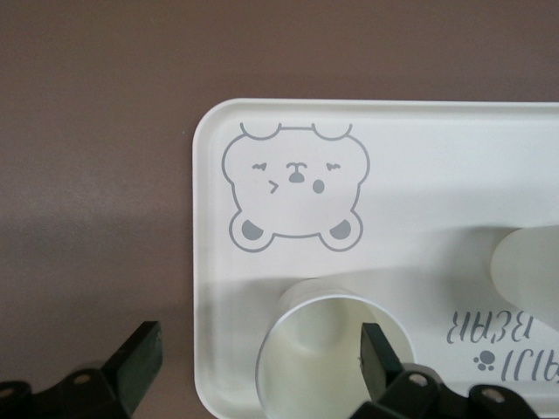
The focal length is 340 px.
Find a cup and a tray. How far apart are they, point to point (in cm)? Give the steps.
Cup: at (311, 319), depth ≈ 23.9 cm
Tray: at (389, 201), depth ≈ 24.1 cm
Difference in the image plane ≈ 10.0 cm
Depth difference = 24.1 - 23.9 = 0.2 cm
Distance = √(difference in the image plane² + depth difference²) = √(10.0² + 0.2²) = 10.0 cm
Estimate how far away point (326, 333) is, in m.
0.24
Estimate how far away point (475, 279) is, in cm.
24.3
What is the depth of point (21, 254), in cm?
23.6
